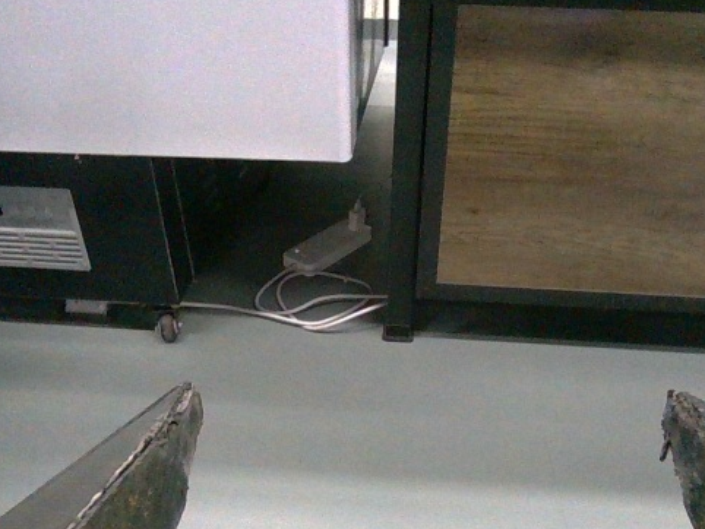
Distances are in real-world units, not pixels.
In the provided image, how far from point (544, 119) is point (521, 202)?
13.1 centimetres

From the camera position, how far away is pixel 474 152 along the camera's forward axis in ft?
2.82

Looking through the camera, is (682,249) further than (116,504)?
Yes

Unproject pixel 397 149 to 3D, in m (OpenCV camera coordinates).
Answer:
(0.064, -0.162, 0.831)

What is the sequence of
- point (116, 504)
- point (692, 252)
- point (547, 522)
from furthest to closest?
point (692, 252)
point (547, 522)
point (116, 504)

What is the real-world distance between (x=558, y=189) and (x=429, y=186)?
0.647ft

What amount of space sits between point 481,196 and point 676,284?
369 mm

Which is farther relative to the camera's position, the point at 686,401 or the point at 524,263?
the point at 524,263

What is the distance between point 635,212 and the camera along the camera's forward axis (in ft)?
2.90

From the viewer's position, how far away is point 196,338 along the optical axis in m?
1.00

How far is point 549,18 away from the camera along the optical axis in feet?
2.49

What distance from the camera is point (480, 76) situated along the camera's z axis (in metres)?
0.81

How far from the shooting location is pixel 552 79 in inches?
31.39

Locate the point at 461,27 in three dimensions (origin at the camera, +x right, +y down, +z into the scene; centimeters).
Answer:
(14.5, -31.5, 77.4)

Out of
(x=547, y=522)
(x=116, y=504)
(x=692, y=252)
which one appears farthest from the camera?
(x=692, y=252)

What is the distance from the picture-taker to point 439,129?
0.83m

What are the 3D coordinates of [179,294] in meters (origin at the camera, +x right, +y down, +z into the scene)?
(-0.301, 0.053, 1.028)

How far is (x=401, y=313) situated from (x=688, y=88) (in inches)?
20.94

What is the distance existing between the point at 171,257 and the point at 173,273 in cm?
2.8

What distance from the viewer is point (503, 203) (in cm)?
89.6

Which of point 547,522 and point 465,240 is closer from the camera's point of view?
point 547,522

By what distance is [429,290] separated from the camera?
0.97m

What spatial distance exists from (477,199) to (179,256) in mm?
514
